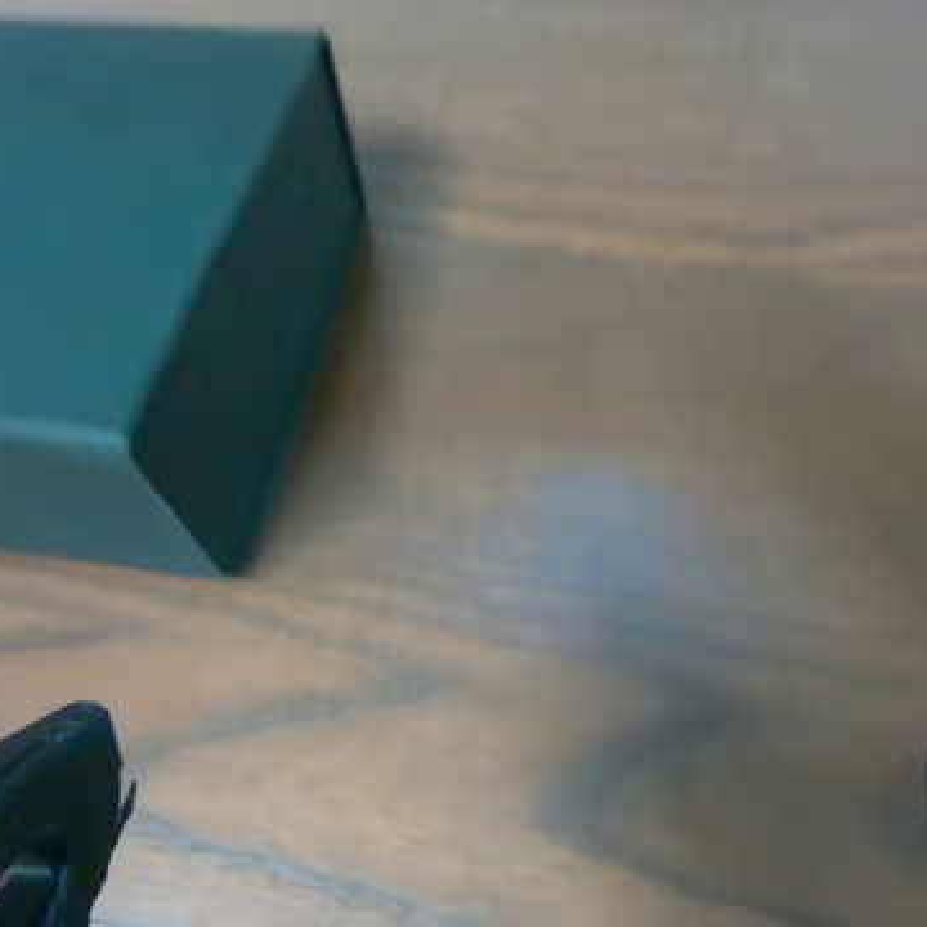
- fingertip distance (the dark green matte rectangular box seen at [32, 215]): 9 inches.
